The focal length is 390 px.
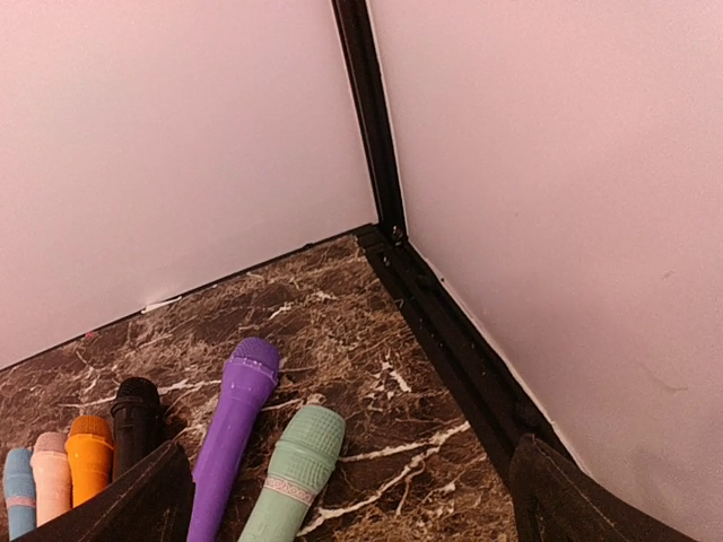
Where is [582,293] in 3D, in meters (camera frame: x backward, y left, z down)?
(-0.214, -0.145, 0.013)

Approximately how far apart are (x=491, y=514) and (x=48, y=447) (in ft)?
1.265

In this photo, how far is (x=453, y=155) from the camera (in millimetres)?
325

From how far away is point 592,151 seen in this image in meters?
0.166

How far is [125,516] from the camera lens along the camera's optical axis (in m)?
0.060

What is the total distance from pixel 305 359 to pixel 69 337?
409mm

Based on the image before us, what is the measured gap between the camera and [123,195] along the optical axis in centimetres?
40.7

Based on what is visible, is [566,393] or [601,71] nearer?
[601,71]

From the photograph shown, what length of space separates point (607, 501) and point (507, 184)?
0.780 ft

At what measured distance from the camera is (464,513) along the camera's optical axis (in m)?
0.219

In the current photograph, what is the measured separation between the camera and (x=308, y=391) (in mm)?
327

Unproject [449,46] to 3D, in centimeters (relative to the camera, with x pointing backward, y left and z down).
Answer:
(-25.4, -7.5, -17.1)

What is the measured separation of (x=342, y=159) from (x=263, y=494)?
1.273 feet

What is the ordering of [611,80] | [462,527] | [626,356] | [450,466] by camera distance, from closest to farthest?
1. [611,80]
2. [626,356]
3. [462,527]
4. [450,466]

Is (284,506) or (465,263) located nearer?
(284,506)

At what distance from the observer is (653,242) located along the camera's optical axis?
5.71 inches

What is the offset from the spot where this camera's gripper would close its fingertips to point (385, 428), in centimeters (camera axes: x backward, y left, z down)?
(-19.1, -2.7, 7.0)

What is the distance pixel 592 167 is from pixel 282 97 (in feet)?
1.135

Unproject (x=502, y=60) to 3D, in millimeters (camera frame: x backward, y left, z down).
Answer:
(-204, -94, -132)

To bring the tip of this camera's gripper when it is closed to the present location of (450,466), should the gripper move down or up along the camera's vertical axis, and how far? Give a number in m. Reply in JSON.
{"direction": "down", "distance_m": 0.088}

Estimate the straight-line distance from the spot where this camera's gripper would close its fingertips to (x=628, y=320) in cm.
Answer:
17.7

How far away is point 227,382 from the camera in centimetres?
30.0

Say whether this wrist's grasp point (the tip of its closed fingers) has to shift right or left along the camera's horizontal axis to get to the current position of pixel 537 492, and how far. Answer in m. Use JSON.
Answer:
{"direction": "right", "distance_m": 0.046}

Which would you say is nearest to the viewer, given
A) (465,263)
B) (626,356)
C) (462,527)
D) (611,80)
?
(611,80)

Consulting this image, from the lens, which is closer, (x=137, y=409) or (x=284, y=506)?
(x=284, y=506)

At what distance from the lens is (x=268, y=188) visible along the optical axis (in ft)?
1.531

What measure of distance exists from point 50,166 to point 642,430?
1.988 feet
